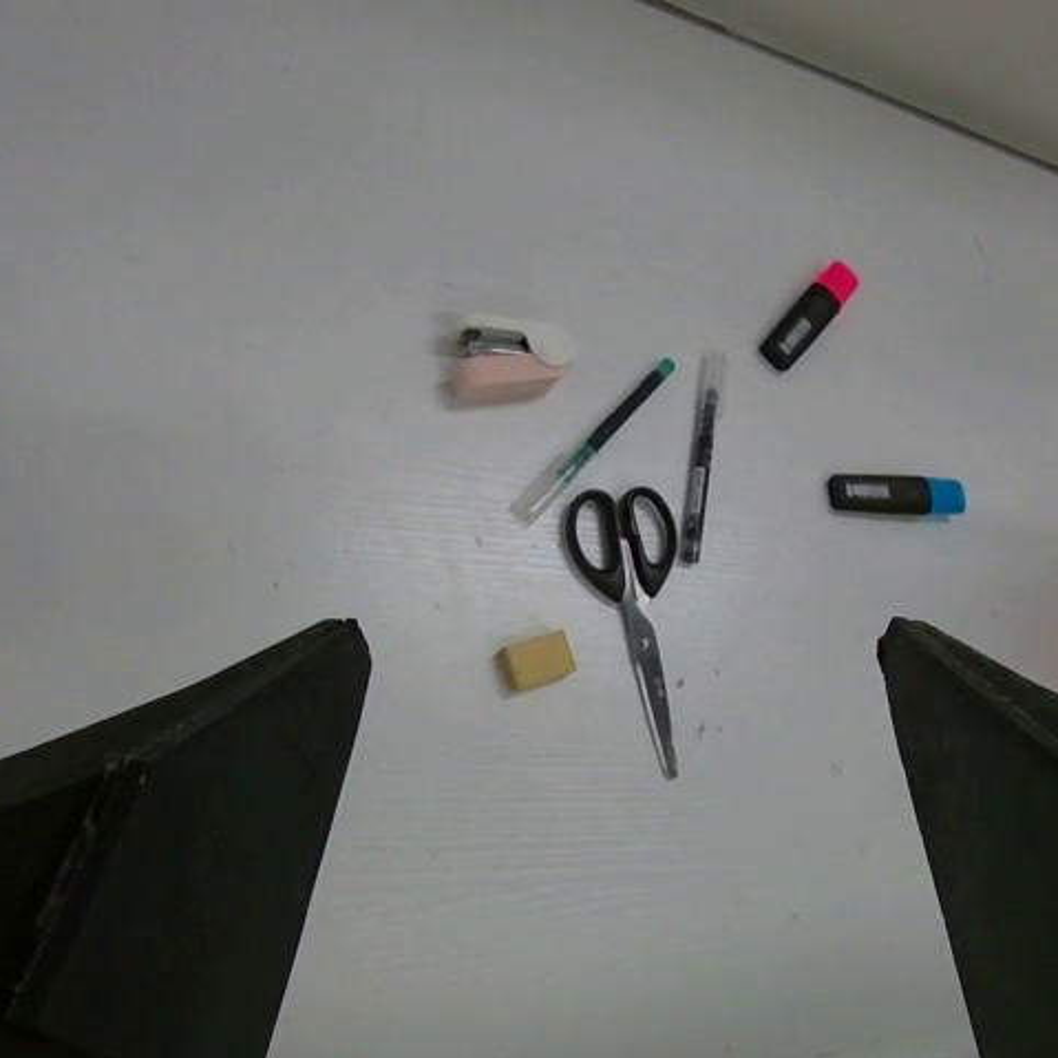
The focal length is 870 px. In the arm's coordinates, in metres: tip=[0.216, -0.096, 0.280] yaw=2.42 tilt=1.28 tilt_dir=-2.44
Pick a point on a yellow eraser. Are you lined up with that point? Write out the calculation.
Yellow eraser: at (542, 661)
Spot straight below the gripper: (378, 777)
Gap right in the picture ≈ 0.071 m
Gap up in the picture ≈ 0.057 m
Picture right, in the arm's axes = (cos(yaw), sin(yaw)) = (cos(2.42), sin(2.42)) = (-0.751, 0.661)
Picture up, in the arm's axes = (-sin(yaw), cos(yaw)) = (-0.661, -0.751)
Move = gap right × picture right + gap up × picture up = 0.071 × (-0.751, 0.661) + 0.057 × (-0.661, -0.751) = (-0.091, 0.004) m
Goal = tip + move = (0.216, -0.096) + (-0.091, 0.004) = (0.125, -0.092) m
Distance to move = √((-0.091)² + 0.004²) = 0.091 m
Lined up (within 0.02 m)? 0.091 ≥ 0.02, so no
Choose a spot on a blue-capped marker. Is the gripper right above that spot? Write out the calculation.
Blue-capped marker: at (880, 495)
Spot straight below the gripper: (378, 777)
Gap right in the picture ≈ 0.291 m
Gap up in the picture ≈ 0.184 m
Picture right, in the arm's axes = (cos(yaw), sin(yaw)) = (cos(2.42), sin(2.42)) = (-0.751, 0.661)
Picture up, in the arm's axes = (-sin(yaw), cos(yaw)) = (-0.661, -0.751)
Move = gap right × picture right + gap up × picture up = 0.291 × (-0.751, 0.661) + 0.184 × (-0.661, -0.751) = (-0.340, 0.054) m
Goal = tip + move = (0.216, -0.096) + (-0.340, 0.054) = (-0.124, -0.042) m
Distance to move = √((-0.340)² + 0.054²) = 0.344 m
Lined up (within 0.02 m)? 0.344 ≥ 0.02, so no
